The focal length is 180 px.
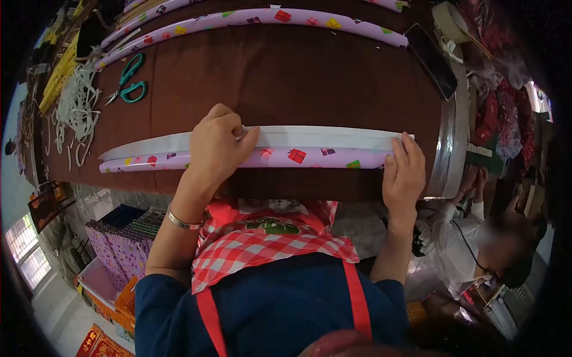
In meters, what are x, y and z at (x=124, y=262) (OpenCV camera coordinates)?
(-1.055, 0.547, 0.802)

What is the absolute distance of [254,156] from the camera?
0.267 m

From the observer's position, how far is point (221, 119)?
0.734 feet

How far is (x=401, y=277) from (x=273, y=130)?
1.278 feet

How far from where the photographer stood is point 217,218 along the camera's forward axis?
373 mm

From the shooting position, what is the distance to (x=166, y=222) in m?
0.231

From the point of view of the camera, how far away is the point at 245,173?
0.395 meters

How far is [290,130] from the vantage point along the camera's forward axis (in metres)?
0.282

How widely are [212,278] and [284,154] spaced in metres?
0.192

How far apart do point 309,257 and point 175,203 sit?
0.193 meters

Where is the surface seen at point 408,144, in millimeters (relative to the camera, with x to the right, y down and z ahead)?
(220, -65, 254)

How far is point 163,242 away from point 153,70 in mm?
326

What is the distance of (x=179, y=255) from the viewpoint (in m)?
0.238

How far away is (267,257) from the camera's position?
174 millimetres

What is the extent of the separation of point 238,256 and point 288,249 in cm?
5.4

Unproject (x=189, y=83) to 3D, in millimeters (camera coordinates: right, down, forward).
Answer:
(-163, -176, 261)

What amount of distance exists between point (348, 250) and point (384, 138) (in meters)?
0.201

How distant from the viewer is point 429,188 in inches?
11.61
